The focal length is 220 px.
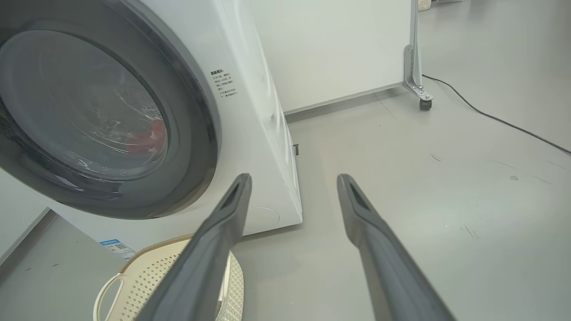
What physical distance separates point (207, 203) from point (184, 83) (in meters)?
0.284

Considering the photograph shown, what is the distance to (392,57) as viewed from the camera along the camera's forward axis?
0.866 m

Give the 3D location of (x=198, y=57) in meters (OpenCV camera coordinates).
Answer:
(-0.123, -0.147, 0.312)

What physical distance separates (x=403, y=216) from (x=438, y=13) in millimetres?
2197

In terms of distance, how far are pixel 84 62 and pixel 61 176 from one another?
9.15 inches

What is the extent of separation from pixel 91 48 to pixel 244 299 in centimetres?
53.9

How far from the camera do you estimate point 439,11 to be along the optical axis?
1895mm

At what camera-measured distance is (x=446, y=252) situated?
44.3 cm

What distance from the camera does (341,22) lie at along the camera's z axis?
78.0 centimetres

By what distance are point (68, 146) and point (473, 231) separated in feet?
2.849

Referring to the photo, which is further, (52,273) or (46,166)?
(52,273)

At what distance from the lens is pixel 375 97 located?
3.352 ft

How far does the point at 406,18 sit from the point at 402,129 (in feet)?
1.326

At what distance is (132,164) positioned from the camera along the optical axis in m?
0.471

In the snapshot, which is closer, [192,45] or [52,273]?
[192,45]

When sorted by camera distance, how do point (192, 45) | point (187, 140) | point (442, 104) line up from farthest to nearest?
point (442, 104), point (187, 140), point (192, 45)

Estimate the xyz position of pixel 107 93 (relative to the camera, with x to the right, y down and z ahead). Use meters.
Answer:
(-0.335, -0.126, 0.407)

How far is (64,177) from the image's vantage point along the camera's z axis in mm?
420

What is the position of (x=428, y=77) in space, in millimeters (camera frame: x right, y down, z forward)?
(696, -396, 1037)

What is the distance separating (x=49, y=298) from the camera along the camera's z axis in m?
0.647

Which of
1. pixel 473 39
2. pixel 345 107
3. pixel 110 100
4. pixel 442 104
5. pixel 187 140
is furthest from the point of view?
pixel 473 39

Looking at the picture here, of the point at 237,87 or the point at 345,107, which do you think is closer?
the point at 237,87

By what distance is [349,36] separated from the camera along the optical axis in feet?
2.663
